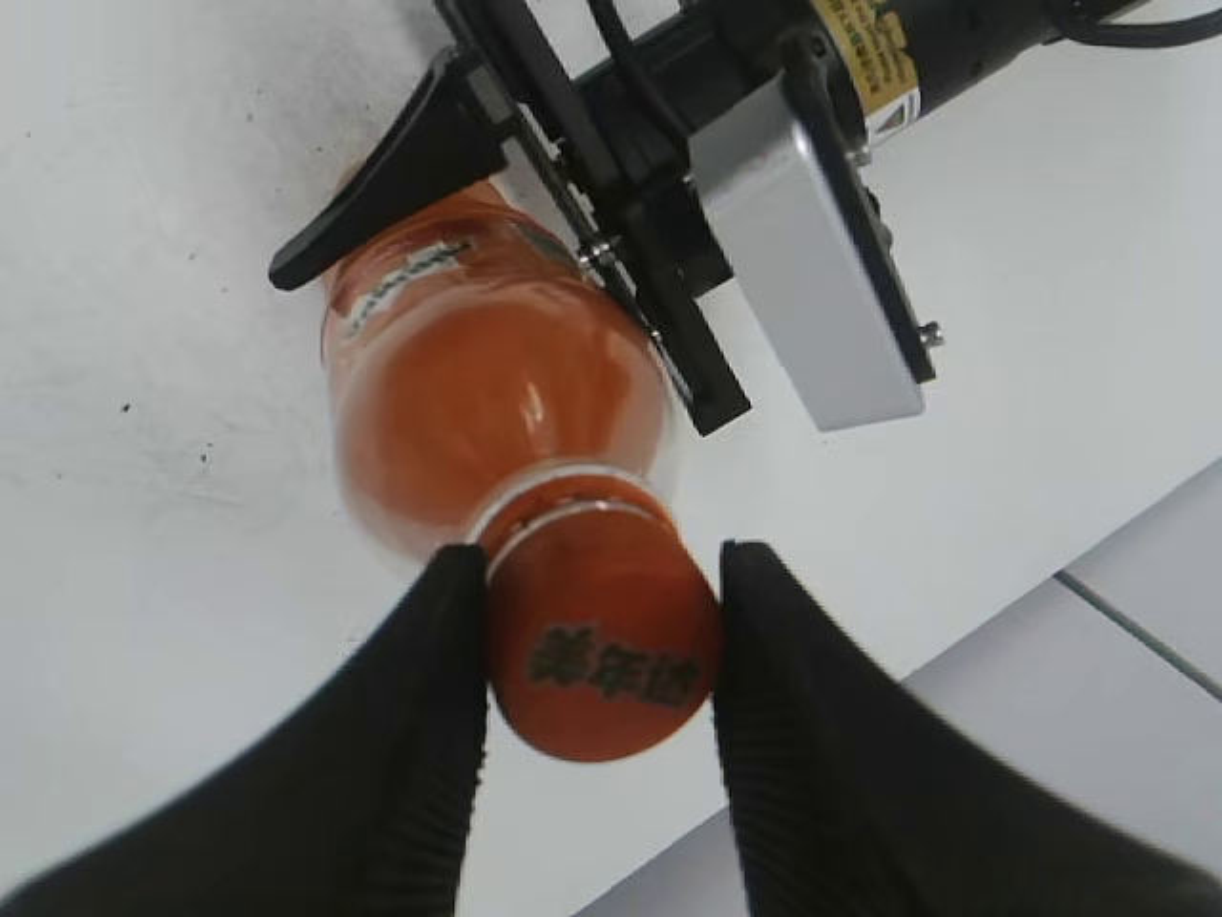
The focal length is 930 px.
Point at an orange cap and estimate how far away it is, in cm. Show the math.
Pixel: (604, 619)
Endpoints: (604, 503), (604, 759)
Size in the image = 759 - 503 = 256 px
Physical size ≈ 3.0 cm
Depth = focal length * physical size / size in the image = 930 * 3.0 / 256 = 10.9 cm
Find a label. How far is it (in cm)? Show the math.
Pixel: (871, 39)
Endpoints: (848, 71), (906, 47)
Size in the image = sqrt((906 - 848)^2 + (71 - 47)^2) = 63 px
Physical size ≈ 1.6 cm
Depth = focal length * physical size / size in the image = 930 * 1.6 / 63 = 23.6 cm
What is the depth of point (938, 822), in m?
0.065
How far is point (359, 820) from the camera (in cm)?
6.6
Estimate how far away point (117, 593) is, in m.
0.340
